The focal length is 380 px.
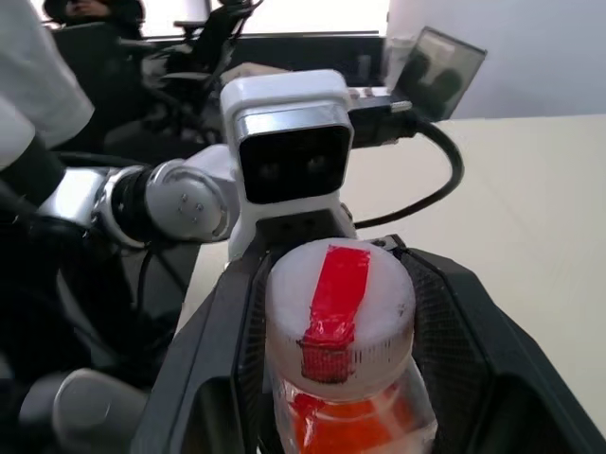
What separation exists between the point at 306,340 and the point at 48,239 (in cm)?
29.6

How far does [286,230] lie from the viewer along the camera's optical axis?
16.5 centimetres

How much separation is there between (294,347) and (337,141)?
0.081 metres

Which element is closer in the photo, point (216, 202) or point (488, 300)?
point (488, 300)

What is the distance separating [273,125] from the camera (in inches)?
5.09

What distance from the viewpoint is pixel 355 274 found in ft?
0.281

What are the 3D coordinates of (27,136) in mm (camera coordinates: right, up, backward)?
(-196, 65, -265)

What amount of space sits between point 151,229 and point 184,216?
3.7cm

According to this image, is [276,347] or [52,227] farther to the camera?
[52,227]

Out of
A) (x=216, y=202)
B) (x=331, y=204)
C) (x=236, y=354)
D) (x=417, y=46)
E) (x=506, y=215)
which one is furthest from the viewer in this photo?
(x=417, y=46)

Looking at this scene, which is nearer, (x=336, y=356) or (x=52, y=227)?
(x=336, y=356)

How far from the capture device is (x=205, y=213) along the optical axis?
0.270 m

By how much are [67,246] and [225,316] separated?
0.289 m

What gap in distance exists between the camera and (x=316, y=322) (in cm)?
7.8

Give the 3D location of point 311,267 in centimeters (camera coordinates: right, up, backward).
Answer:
(0.3, -1.0, -8.9)

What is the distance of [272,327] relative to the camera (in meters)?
0.083

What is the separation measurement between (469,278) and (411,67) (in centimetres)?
111.7

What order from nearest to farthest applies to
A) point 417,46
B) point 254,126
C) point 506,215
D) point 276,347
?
point 276,347
point 254,126
point 506,215
point 417,46

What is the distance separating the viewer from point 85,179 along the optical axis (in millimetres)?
305

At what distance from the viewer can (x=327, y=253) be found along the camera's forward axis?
0.301 ft

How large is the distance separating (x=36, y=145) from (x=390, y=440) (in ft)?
1.005

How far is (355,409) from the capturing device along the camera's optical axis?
0.098 metres

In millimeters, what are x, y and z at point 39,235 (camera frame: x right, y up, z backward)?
(-205, -6, -290)
